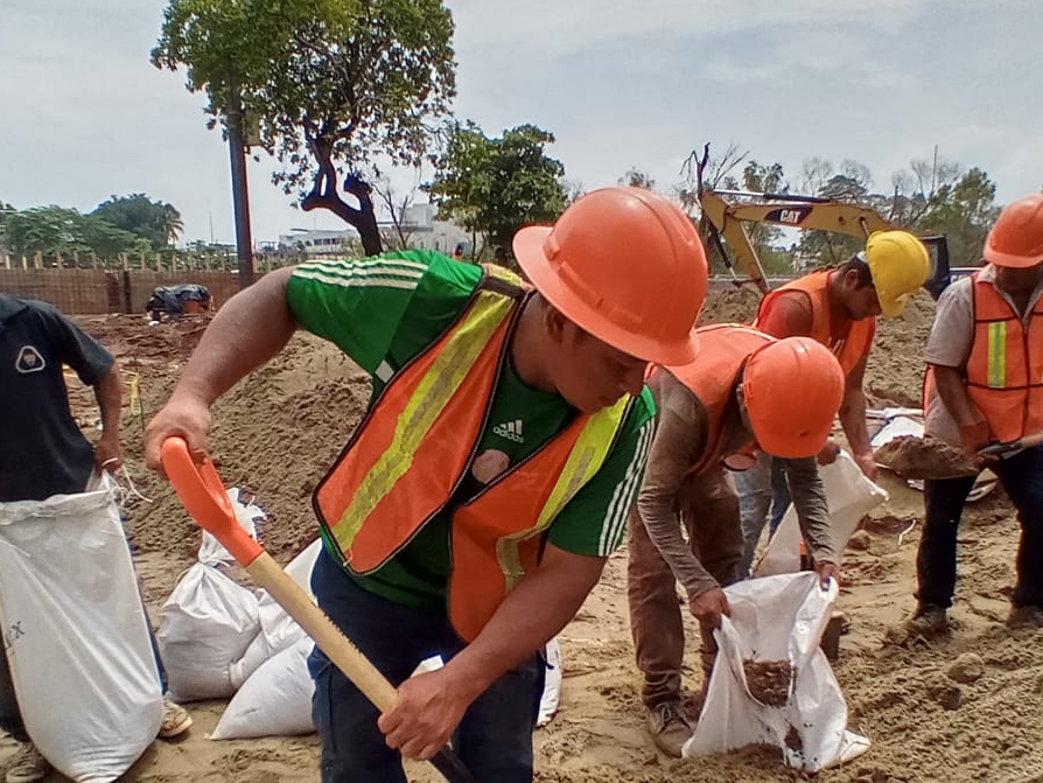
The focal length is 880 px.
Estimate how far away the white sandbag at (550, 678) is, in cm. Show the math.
Edge pixels: (556, 639), (547, 725)
Physical size ≈ 31.2 cm
Size in the image = √((556 - 547)² + (725 - 639)²) = 86 px
Distance from the camera = focal length · physical size / size in the image = 880 · 31.2 / 86 = 319.3 cm
